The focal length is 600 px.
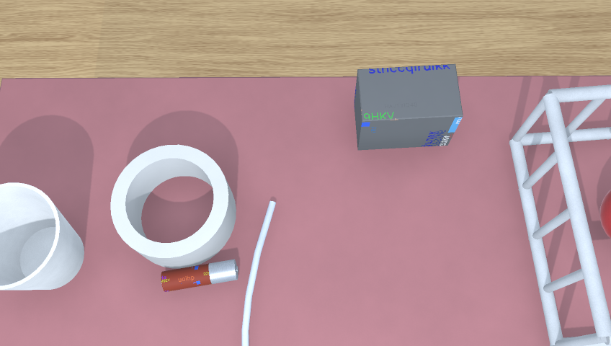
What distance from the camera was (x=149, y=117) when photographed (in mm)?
597

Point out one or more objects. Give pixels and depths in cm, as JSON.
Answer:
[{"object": "cup", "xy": [35, 241], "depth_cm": 55.4}, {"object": "battery", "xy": [199, 275], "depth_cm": 52.5}, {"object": "box", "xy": [406, 107], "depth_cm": 51.7}]

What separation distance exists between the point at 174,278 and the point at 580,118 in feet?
1.246

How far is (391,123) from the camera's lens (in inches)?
20.55

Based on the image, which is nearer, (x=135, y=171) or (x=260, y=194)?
(x=135, y=171)

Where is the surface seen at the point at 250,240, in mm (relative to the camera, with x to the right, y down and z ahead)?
(-50, 62, 553)

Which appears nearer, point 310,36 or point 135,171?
point 135,171

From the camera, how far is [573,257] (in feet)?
1.769

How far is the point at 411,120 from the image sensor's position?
51.7 cm

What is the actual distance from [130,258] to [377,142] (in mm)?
250

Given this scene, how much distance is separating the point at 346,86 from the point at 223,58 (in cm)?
111.8

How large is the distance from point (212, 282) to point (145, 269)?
6.7cm

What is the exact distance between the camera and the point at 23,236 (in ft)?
1.795

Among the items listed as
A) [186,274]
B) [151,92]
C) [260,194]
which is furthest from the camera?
[151,92]

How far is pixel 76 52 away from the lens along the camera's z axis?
168.1cm

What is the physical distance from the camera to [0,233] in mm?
521

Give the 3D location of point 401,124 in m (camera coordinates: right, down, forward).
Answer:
(0.084, -0.042, 0.524)

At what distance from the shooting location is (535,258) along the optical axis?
52.9 centimetres
